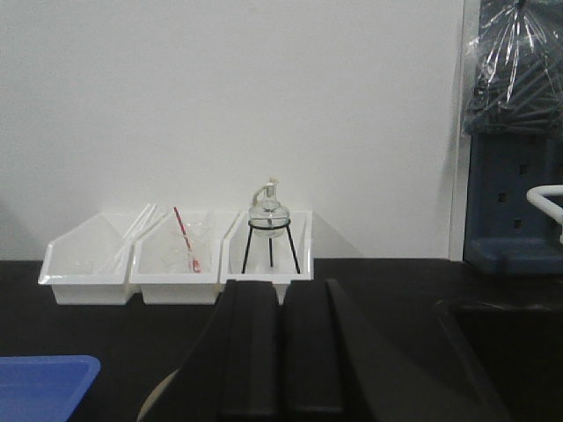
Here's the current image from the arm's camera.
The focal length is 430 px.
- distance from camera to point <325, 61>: 87.0 centimetres.
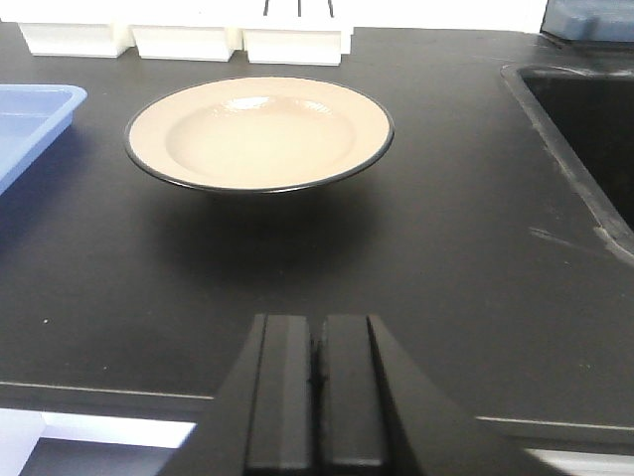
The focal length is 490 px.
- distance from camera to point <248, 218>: 40.2 centimetres.
